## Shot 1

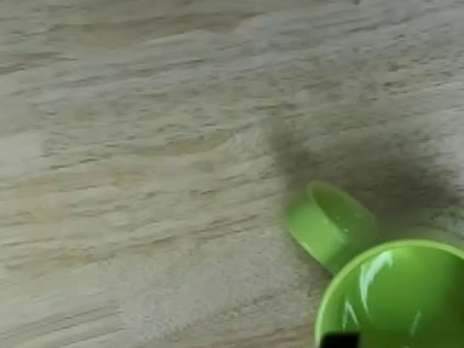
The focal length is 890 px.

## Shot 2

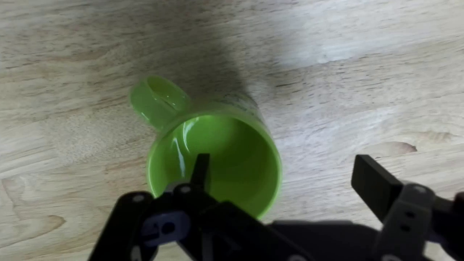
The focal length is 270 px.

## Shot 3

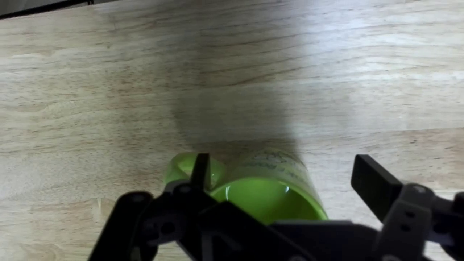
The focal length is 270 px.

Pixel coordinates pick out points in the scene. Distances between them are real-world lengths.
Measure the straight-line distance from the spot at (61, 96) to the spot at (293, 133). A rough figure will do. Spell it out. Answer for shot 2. Two hundred twenty-one millimetres.
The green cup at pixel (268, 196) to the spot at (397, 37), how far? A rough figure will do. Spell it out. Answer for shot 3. One hundred sixty-nine millimetres.
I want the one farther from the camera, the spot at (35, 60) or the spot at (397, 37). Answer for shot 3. The spot at (35, 60).
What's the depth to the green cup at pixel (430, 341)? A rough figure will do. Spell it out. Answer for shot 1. Four hundred forty-three millimetres.
